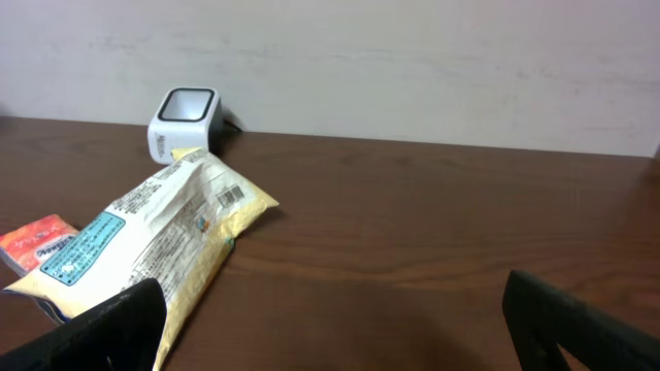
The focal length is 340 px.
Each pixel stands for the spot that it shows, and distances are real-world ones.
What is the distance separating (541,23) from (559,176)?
0.232m

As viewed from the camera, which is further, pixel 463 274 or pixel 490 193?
pixel 490 193

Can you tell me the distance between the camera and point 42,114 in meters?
0.644

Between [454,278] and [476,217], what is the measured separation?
11.7cm

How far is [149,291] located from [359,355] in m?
0.211

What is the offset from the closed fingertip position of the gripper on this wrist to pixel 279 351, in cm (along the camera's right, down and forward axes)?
(-3.6, 9.4, 16.1)

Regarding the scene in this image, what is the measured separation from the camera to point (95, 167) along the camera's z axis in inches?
19.53

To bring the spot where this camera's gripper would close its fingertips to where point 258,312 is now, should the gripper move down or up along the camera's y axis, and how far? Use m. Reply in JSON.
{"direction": "down", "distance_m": 0.075}

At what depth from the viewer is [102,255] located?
25.1cm

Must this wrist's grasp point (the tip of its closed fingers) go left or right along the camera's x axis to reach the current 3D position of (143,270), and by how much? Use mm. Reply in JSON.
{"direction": "left", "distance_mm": 138}

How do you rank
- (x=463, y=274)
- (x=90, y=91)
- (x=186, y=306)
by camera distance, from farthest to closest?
(x=90, y=91), (x=463, y=274), (x=186, y=306)

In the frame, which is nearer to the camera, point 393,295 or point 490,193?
point 393,295

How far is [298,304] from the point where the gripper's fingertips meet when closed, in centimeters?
21.3

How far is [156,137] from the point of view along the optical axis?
0.477 metres

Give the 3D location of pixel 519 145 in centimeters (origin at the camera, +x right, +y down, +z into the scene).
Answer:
(34.2, -6.8, 59.3)

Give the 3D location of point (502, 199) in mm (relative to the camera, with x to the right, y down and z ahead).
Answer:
(237, 21, 450)

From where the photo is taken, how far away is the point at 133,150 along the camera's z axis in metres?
0.543

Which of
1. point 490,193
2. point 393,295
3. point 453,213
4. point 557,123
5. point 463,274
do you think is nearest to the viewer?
point 393,295

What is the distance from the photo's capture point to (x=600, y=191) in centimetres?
47.7

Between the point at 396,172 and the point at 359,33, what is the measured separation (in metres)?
0.226

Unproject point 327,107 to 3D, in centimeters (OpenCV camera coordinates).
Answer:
(0.1, -13.4, 58.8)

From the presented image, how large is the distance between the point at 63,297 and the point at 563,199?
558 mm

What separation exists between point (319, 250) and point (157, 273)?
15.6 cm

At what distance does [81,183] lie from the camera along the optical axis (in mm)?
456

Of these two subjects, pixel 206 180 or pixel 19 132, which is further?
pixel 19 132

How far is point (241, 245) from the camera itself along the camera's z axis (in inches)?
14.06

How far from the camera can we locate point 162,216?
27.9cm
